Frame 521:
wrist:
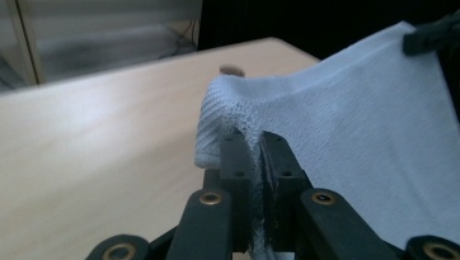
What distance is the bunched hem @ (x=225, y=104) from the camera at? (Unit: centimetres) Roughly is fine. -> 11 centimetres
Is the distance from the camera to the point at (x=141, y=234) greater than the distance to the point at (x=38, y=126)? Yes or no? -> no
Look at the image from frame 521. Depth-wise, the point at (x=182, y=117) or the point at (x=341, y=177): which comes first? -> the point at (x=341, y=177)
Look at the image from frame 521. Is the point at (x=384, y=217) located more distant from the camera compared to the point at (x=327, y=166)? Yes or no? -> yes
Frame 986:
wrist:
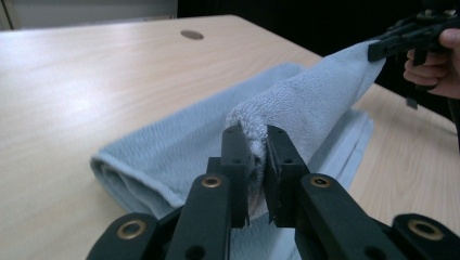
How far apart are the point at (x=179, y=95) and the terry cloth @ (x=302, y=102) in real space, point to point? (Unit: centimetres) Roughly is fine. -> 19 centimetres
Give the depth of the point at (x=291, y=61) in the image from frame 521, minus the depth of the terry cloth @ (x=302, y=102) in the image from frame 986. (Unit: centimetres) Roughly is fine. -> 45 centimetres
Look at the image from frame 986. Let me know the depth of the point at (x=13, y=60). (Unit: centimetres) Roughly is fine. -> 29 centimetres
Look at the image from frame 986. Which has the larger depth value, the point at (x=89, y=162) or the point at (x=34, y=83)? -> the point at (x=34, y=83)
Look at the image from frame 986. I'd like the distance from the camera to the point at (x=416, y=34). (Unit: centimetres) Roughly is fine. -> 30 centimetres
